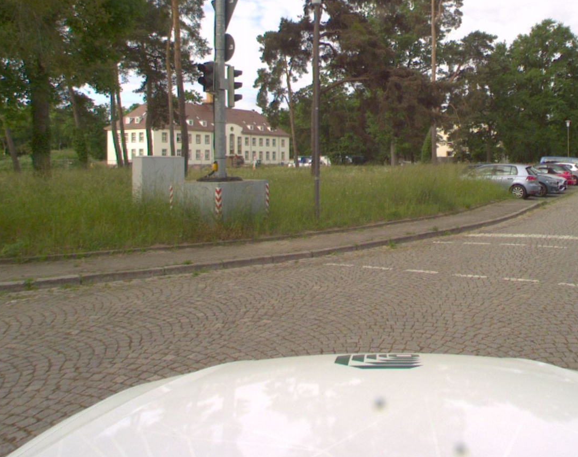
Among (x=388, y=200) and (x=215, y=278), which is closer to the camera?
(x=215, y=278)

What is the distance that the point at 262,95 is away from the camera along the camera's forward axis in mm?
73296

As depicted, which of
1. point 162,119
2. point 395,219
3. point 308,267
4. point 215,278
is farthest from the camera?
point 162,119

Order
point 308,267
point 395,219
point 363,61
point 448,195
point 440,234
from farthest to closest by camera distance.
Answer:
point 363,61, point 448,195, point 395,219, point 440,234, point 308,267

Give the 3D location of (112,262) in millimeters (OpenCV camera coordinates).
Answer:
(-2653, 469, 8742)

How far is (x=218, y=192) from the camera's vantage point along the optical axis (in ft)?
33.5

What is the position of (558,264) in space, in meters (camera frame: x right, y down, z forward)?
(4.01, 0.54, 7.28)

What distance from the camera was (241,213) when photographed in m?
10.2

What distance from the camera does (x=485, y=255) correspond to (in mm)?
8287

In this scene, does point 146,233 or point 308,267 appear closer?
point 308,267

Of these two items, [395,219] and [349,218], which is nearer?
[349,218]

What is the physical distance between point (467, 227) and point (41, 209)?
8.73 meters

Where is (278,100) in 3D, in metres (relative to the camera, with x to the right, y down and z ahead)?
(-1.19, -18.97, 76.98)

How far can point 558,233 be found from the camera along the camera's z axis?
10.4 metres

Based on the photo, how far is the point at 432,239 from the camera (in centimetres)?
1056

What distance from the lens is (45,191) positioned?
11.2m

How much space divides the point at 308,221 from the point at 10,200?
5390mm

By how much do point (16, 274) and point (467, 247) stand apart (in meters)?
7.18

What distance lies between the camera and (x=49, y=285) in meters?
7.66

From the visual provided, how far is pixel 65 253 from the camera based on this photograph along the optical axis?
9.03 meters

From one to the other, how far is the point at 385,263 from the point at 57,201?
6.45 meters

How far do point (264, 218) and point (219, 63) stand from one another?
327 centimetres

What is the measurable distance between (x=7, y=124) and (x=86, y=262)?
15872mm
